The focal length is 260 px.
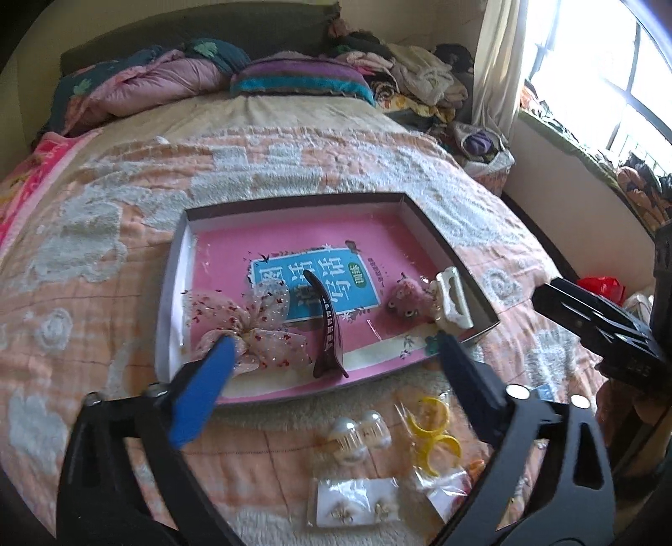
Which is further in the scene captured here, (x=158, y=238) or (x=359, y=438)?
(x=158, y=238)

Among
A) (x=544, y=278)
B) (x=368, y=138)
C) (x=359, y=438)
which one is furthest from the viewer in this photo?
(x=368, y=138)

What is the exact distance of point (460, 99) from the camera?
51.40 inches

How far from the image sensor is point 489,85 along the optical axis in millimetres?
1155

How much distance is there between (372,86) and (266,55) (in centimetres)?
76.4

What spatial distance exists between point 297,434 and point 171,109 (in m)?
1.112

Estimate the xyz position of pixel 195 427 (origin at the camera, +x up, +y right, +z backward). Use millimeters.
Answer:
(-52, -45, -63)

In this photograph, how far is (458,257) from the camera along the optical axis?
0.274 metres

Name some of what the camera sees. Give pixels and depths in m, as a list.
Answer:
- dark maroon hair clip (328, 324): 0.210 m
- shallow box (441, 235): 0.298 m
- sheer flower bow (248, 332): 0.191 m
- pink fuzzy clip (405, 298): 0.238 m

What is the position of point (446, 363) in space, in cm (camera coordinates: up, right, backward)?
(-3.9, 4.5, -9.4)

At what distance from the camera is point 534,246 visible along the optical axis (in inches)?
15.27

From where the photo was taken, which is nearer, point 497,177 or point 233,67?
point 233,67

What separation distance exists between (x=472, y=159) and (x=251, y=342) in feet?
4.768

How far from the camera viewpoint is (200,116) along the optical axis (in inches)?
24.31

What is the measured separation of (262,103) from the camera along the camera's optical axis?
2.468 feet

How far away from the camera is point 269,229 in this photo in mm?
311

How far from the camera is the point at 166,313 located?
18.5 centimetres

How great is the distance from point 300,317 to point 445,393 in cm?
15.4
